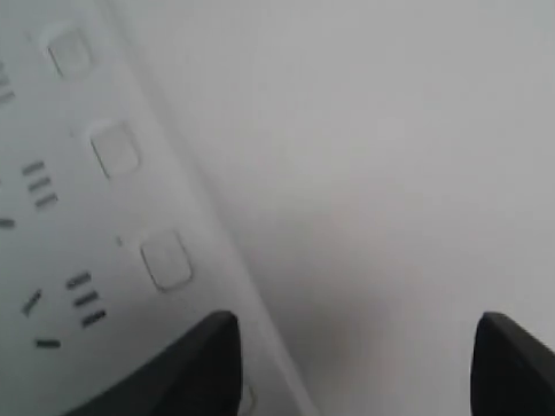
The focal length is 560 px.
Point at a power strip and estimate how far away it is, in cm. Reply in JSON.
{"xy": [63, 236], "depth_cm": 16.7}
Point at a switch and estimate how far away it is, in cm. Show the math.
Position in the image: (167, 260)
Edge pixels: (155, 236), (180, 287)
Apparent span = √((180 − 155)² + (287 − 236)²) = 57 px
True span ≈ 1.7 cm
Distance from the camera = focal length × true span ÷ apparent span = 560 × 1.7 ÷ 57 = 16.7 cm
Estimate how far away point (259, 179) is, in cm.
19.7
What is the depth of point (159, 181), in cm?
17.2
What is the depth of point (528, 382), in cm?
9.0
